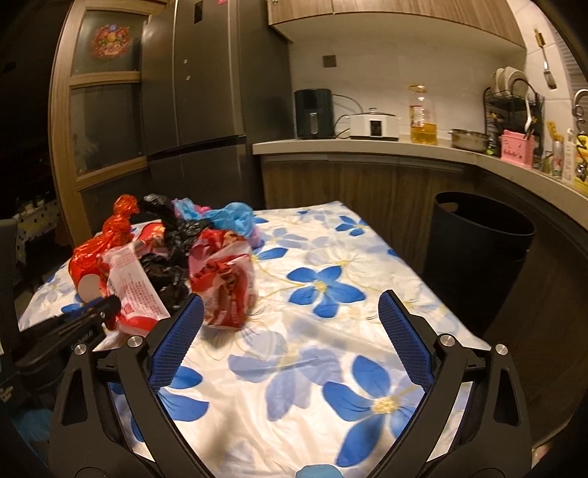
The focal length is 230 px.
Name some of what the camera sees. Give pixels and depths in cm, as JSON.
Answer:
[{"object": "floral tablecloth", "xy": [330, 235], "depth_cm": 41.6}, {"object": "counter", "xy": [367, 148], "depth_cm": 79.4}]

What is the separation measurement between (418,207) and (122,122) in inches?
66.00

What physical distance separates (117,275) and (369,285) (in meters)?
0.29

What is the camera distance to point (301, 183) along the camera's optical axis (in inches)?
38.26

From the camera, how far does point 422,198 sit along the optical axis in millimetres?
796

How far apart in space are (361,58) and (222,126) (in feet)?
3.26

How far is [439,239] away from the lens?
1.033ft

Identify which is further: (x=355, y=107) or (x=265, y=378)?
(x=355, y=107)

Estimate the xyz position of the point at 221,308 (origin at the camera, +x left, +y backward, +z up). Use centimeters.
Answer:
(6.5, -19.6, -7.0)

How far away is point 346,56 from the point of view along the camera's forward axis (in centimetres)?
105.8

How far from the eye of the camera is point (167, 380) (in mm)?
66

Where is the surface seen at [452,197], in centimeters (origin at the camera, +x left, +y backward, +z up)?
(-34.9, -38.9, 8.0)

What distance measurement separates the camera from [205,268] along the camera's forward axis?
0.19 metres

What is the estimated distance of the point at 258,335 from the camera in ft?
0.68

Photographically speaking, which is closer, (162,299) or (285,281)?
(162,299)

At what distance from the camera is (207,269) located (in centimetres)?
19.0

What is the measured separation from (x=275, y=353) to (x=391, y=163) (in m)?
0.83

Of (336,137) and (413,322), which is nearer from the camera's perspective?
(413,322)
